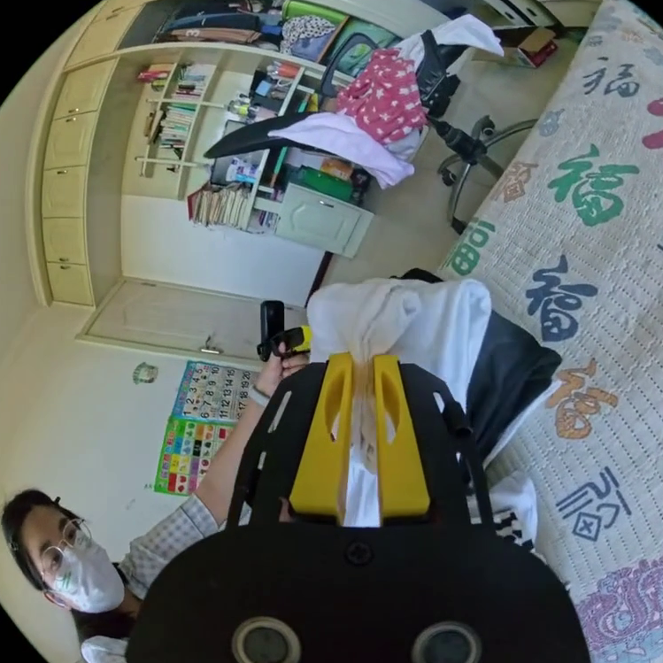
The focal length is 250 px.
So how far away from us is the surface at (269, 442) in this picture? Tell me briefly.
Around 0.07 meters.
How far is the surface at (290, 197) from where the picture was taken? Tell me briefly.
Looks like 1.59 meters.
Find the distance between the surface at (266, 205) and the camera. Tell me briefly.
The surface at (266, 205) sits about 1.65 meters away.
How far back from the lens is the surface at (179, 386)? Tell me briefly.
Looks like 1.56 meters.
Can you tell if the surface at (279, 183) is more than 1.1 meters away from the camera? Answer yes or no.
yes
